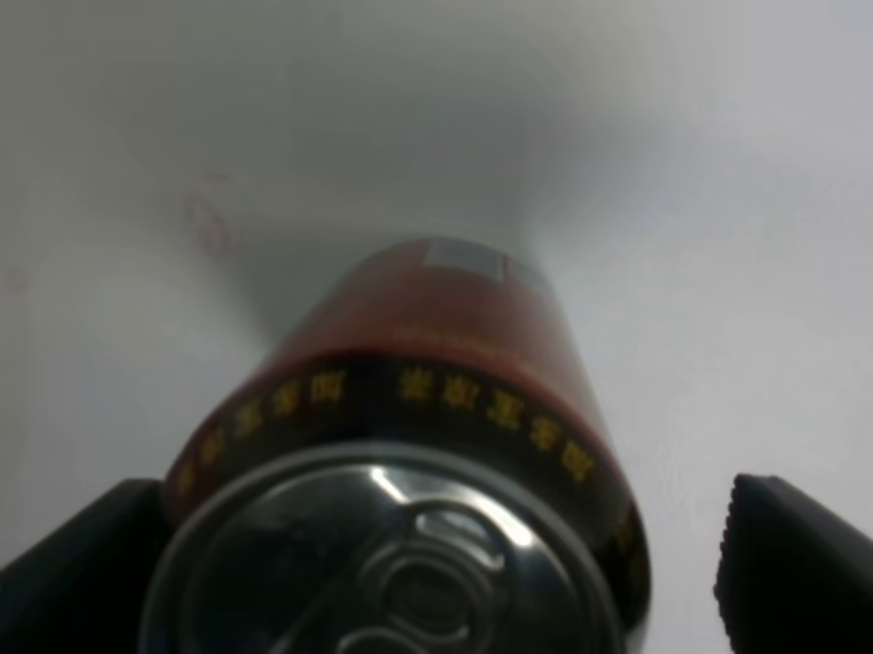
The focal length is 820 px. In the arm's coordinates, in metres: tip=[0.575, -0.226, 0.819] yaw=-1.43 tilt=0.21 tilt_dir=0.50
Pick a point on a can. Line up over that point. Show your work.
Can: pixel (424, 369)
Spot straight below the gripper: (473, 431)
Gap right in the image ≈ -0.003 m
Gap up in the image ≈ 0.033 m
Image right, in the arm's axes = (cos(yaw), sin(yaw)) = (cos(-1.43), sin(-1.43)) = (0.140, -0.990)
Image up, in the arm's axes = (-sin(yaw), cos(yaw)) = (0.990, 0.140)
Move = gap right × image right + gap up × image up = -0.003 × (0.140, -0.990) + 0.033 × (0.990, 0.140) = (0.032, 0.008) m
Target = tip + move = (0.575, -0.226) + (0.032, 0.008) = (0.607, -0.218) m
Length of the move = √(0.032² + 0.008²) = 0.033 m
Lined up to begin with (within 0.02 m)? 0.033 ≥ 0.02, so no
